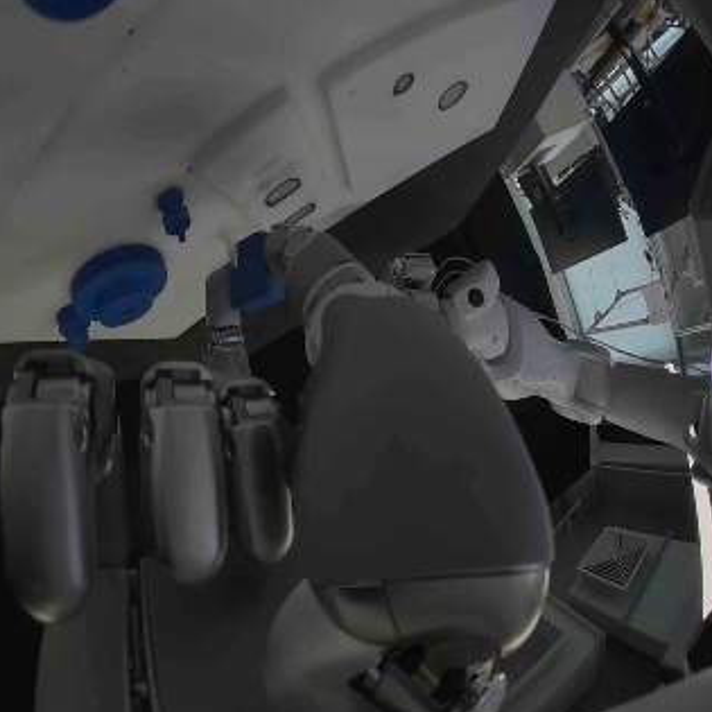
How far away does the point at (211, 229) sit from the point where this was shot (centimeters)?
16.9 centimeters
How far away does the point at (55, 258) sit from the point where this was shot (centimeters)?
9.5 centimeters
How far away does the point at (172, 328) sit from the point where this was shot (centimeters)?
26.9 centimeters
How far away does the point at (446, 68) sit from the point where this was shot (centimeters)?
13.8 centimeters
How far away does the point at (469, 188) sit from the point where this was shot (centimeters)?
42.5 centimeters
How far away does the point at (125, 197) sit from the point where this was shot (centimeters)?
10.2 centimeters
